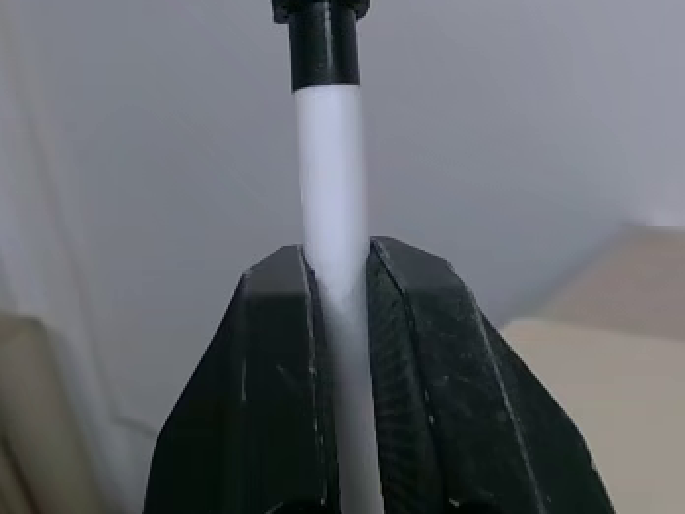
Along the viewing direction, how far away is the spot at (430,353)? 7.2 centimeters
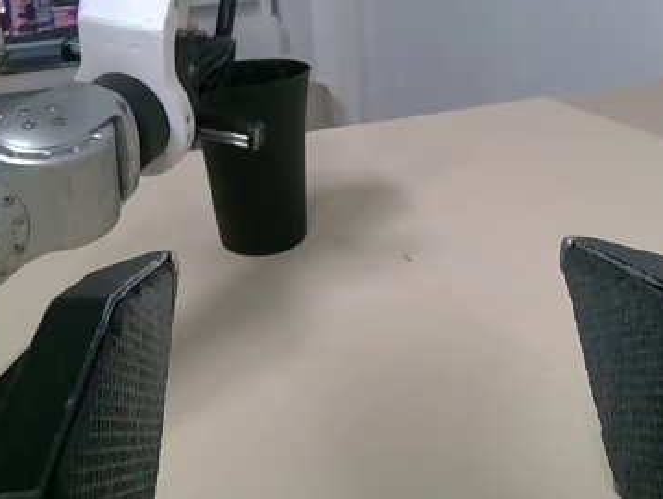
Along the viewing direction, how far away is the spot at (85,305)? 7.4 centimeters
